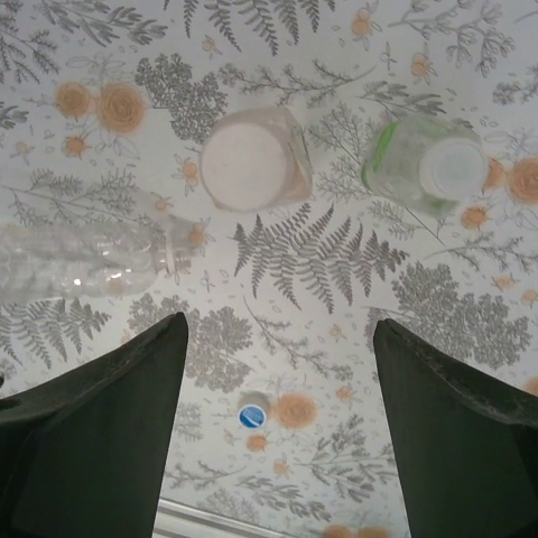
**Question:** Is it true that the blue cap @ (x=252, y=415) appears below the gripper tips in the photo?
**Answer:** Yes.

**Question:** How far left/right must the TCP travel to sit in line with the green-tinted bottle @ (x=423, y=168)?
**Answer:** Looks like 75 mm right.

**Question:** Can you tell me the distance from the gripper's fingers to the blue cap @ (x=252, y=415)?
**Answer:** 308 mm away.

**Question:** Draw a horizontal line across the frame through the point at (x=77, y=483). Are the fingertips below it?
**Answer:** No.

